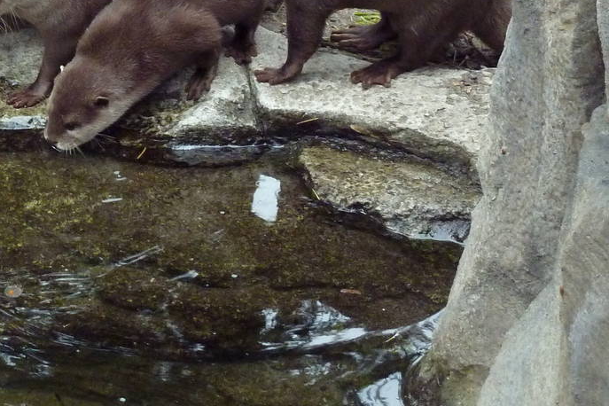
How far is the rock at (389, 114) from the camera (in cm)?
381.5
